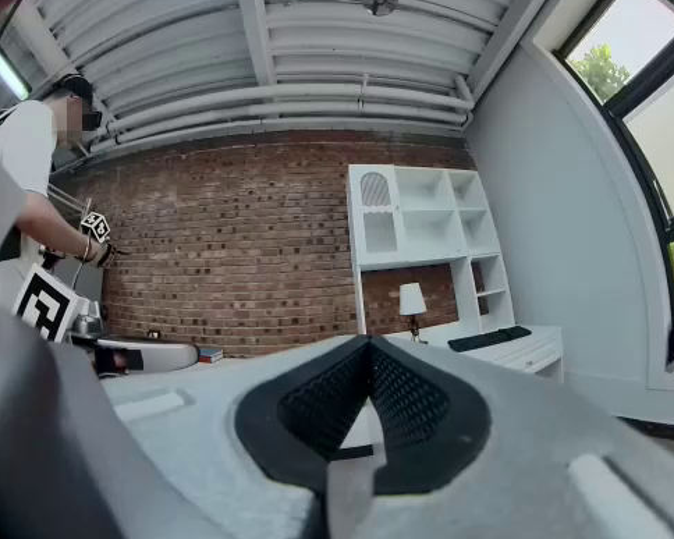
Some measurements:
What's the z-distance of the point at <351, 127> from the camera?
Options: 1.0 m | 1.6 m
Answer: 1.6 m
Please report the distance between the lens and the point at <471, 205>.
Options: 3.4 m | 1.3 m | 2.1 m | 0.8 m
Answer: 1.3 m
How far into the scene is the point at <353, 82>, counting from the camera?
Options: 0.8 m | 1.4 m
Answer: 1.4 m
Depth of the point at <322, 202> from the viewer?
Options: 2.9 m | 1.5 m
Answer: 1.5 m
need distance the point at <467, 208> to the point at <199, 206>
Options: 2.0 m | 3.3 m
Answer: 2.0 m
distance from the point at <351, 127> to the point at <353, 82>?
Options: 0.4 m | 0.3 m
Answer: 0.4 m
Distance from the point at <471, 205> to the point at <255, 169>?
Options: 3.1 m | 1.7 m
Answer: 1.7 m
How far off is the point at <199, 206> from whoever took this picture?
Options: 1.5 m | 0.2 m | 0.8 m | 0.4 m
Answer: 1.5 m
